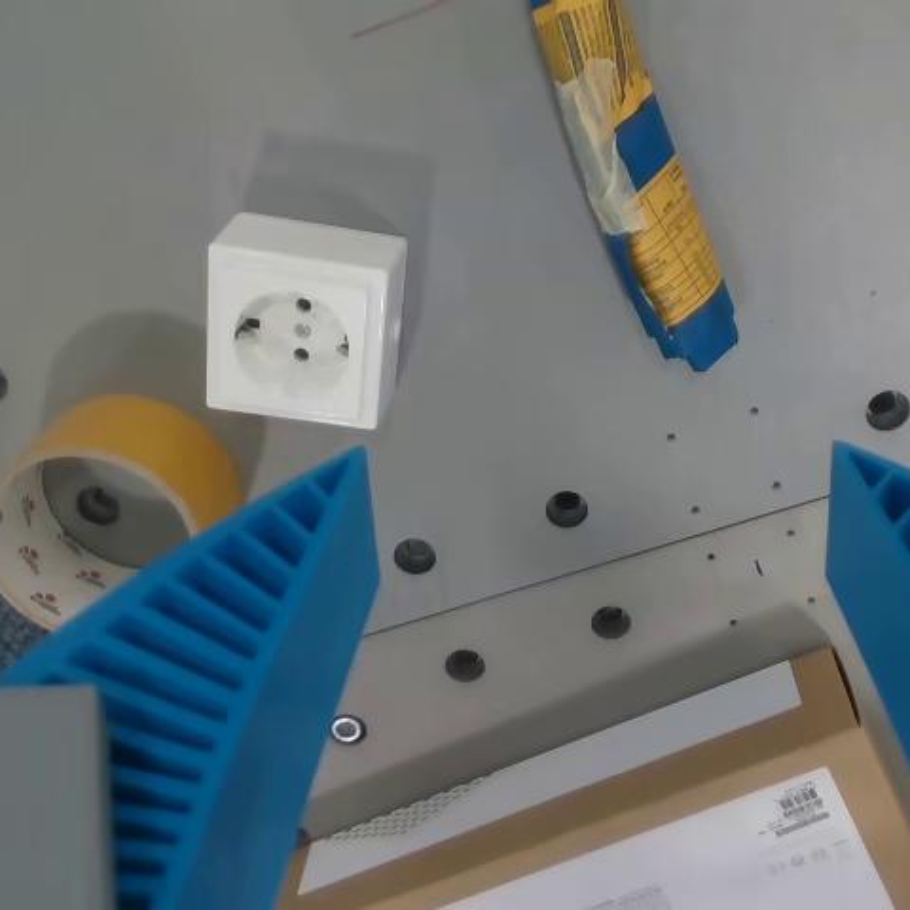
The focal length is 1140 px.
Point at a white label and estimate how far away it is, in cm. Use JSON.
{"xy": [744, 825], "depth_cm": 48.4}
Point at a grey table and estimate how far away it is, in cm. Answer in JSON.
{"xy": [895, 171], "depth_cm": 43.4}
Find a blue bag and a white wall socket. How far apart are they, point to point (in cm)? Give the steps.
Blue bag: at (639, 190), depth ≈ 40.4 cm
White wall socket: at (302, 319), depth ≈ 41.9 cm
Gap in the image plane ≈ 13.0 cm
Depth gap = 41.9 - 40.4 = 1.5 cm
Total distance = sqrt(gap in the image plane^2 + depth gap^2) = sqrt(13.0^2 + 1.5^2) = 13.1 cm
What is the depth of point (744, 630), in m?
0.521
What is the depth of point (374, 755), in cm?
54.8
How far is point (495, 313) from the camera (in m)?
0.455
